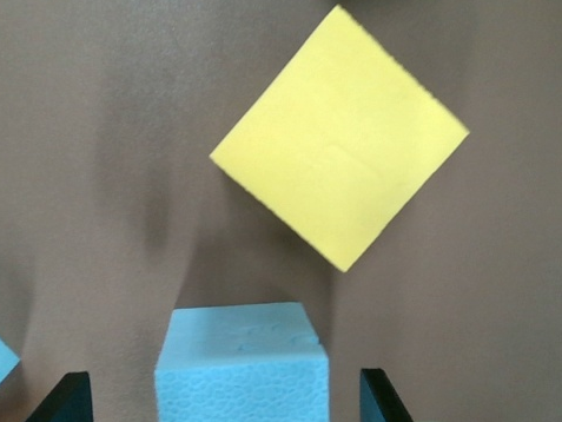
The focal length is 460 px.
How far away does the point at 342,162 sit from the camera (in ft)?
0.49

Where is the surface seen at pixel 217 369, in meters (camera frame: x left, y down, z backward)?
(0.021, 0.053, -0.150)

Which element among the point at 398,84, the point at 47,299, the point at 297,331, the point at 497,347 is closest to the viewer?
the point at 398,84

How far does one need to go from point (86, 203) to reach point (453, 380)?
197 millimetres

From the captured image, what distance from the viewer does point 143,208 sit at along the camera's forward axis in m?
0.20

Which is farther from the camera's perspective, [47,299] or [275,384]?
[47,299]

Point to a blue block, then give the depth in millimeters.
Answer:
(244,399), 152 millimeters

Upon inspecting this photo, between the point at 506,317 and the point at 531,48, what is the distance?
127 mm

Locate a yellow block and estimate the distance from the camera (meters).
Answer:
(341, 153), 0.148 meters

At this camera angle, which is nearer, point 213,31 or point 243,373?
point 243,373

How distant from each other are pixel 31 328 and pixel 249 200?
0.12 m

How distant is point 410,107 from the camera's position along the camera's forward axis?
0.487ft

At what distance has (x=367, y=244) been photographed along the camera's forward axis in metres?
0.15

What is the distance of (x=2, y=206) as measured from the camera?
0.19 metres

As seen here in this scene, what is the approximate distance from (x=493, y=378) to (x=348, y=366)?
7.5 cm

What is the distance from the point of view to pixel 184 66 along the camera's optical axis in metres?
0.19

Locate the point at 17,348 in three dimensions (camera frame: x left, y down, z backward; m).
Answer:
(0.123, 0.064, -0.204)

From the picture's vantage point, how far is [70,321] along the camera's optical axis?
0.20 m

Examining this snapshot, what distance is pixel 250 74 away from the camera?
19.8cm
